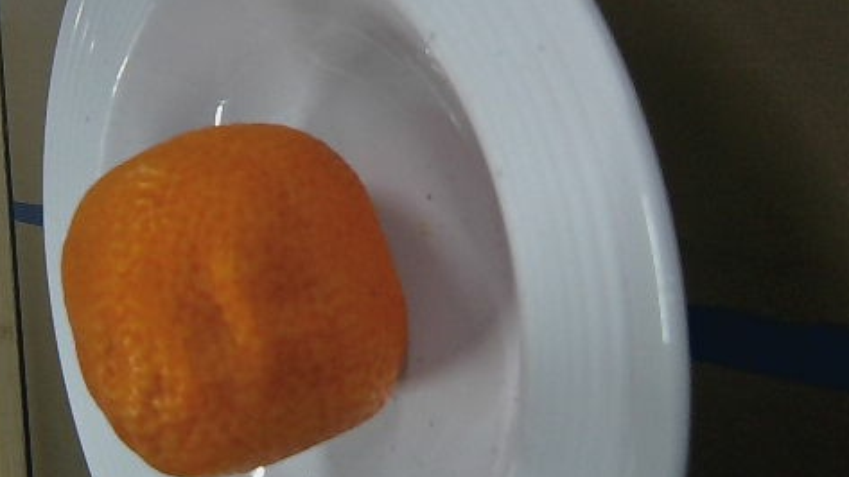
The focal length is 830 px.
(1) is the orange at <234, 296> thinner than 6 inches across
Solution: yes
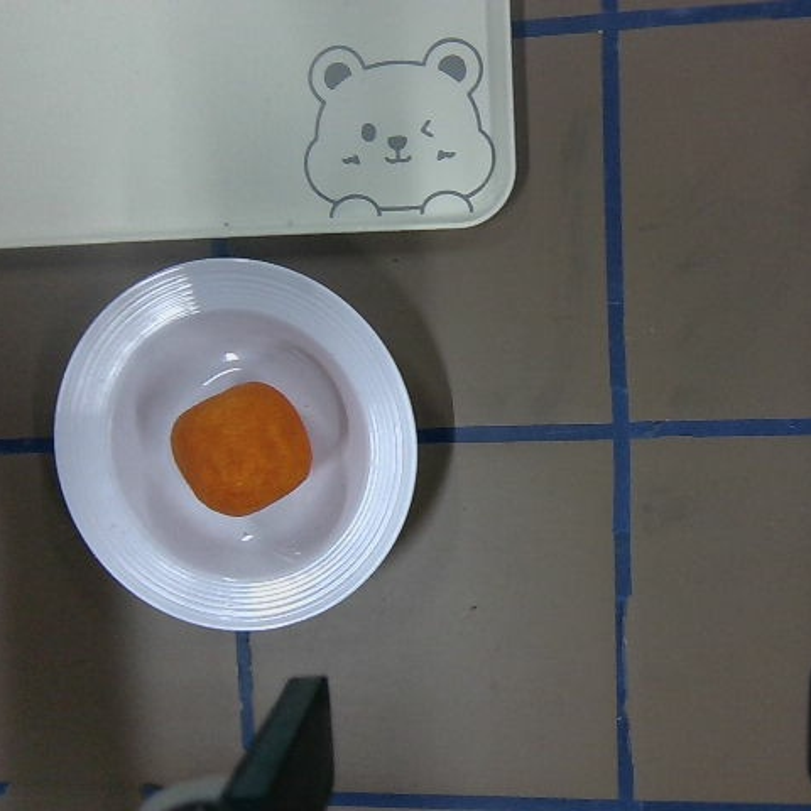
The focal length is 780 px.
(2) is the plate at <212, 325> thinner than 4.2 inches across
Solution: no
